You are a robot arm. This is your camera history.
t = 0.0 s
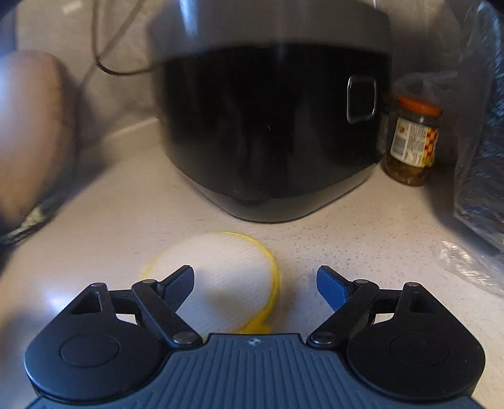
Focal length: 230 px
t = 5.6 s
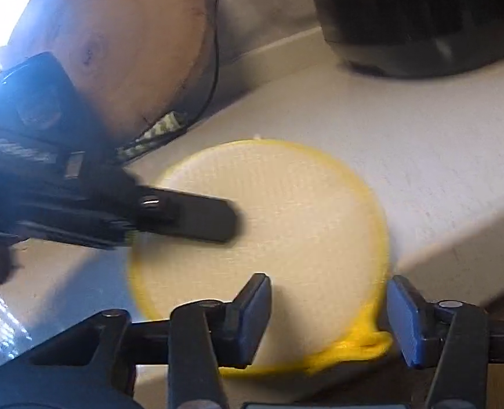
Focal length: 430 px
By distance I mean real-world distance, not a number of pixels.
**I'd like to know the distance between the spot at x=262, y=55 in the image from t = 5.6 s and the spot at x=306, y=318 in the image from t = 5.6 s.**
about 61.4 cm

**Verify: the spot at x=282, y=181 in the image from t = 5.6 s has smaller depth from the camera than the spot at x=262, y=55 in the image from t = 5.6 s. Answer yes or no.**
yes

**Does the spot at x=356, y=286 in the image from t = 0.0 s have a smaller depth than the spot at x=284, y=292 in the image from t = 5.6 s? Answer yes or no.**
yes

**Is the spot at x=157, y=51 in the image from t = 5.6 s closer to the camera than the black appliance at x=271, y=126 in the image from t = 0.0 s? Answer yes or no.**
no

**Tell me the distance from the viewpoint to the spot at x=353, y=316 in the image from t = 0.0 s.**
about 6.5 cm

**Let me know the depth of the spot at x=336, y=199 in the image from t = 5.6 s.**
about 18.7 cm

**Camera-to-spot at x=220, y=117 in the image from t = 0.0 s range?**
about 19.7 cm

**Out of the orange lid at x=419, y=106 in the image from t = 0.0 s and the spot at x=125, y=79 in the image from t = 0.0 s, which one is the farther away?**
the spot at x=125, y=79 in the image from t = 0.0 s

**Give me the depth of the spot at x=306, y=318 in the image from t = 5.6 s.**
about 16.4 cm

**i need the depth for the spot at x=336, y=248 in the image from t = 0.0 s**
about 22.0 cm

